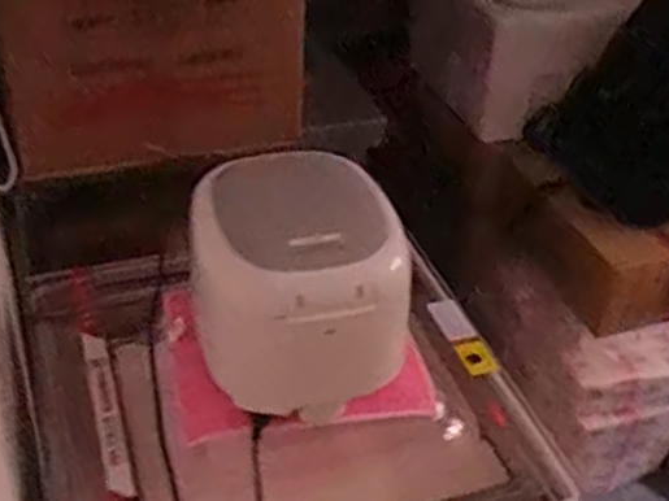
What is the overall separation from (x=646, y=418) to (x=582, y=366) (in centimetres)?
20.3

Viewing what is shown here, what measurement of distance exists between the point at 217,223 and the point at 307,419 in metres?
0.25

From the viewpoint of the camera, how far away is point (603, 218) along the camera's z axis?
191.4 centimetres

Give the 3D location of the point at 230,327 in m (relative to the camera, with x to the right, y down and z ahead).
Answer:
(-0.114, 0.085, 0.972)

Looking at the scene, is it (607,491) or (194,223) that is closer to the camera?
(194,223)

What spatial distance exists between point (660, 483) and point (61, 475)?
5.145 feet

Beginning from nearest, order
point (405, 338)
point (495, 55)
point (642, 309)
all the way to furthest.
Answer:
point (405, 338) → point (642, 309) → point (495, 55)

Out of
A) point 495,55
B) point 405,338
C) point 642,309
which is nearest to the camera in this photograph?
point 405,338

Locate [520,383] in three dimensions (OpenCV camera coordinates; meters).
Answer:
(0.395, 0.283, 1.888)

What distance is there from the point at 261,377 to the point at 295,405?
0.05 m

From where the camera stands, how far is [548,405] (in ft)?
6.13

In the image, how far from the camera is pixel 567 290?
187.9 cm

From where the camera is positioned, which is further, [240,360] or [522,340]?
[522,340]

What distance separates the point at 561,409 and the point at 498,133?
638 millimetres

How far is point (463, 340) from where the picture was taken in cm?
118.3

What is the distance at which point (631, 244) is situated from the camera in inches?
73.50

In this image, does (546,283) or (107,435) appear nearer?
(107,435)

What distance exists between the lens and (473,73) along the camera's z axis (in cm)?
203.6

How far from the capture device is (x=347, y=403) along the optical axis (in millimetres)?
1015

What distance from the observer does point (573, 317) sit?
6.148 feet

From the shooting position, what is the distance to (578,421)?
6.202ft

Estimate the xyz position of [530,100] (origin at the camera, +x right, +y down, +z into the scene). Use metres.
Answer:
(0.459, -0.351, 2.080)

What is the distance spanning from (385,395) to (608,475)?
1.15m
